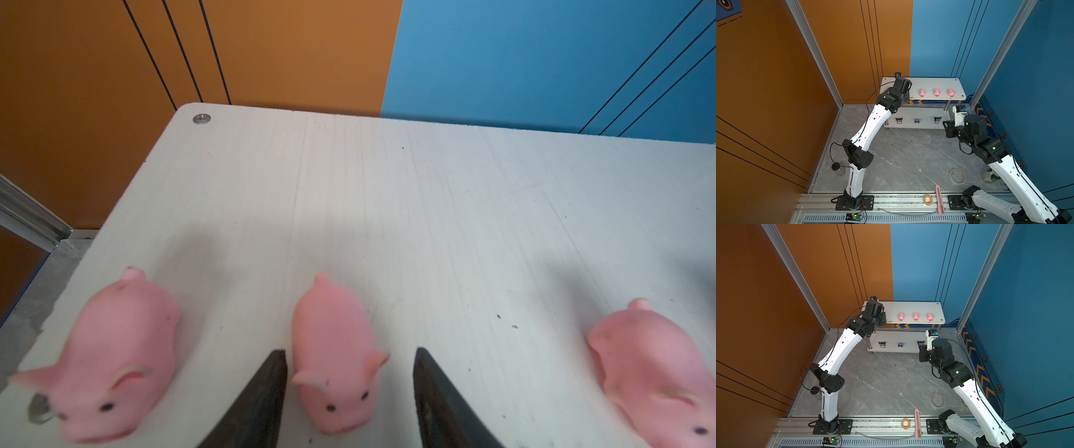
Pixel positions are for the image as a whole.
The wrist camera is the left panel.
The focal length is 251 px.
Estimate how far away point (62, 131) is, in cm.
35.1
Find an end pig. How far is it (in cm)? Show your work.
Pixel: (116, 361)
Opposite edges: (75, 324), (155, 405)
Size in pixels = sqrt((155 - 75)^2 + (405 - 324)^2) = 114 px
Real size: about 3.6 cm
Depth = focal length * real size / size in pixels = 251 * 3.6 / 114 = 7.9 cm
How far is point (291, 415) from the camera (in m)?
0.093
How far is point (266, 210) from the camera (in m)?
0.144
